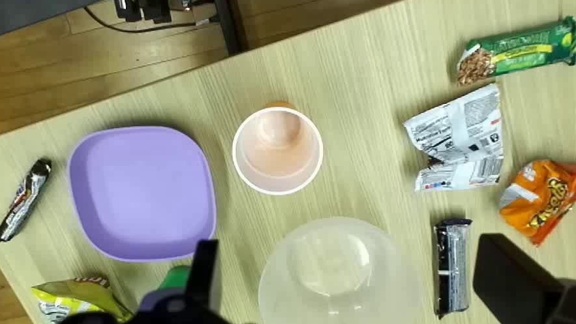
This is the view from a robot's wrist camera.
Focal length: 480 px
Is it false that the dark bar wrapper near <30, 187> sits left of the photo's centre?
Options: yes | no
no

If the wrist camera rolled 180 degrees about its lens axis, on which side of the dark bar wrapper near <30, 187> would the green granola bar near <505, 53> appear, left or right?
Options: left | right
left

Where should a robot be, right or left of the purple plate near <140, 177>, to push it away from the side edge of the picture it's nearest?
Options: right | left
left

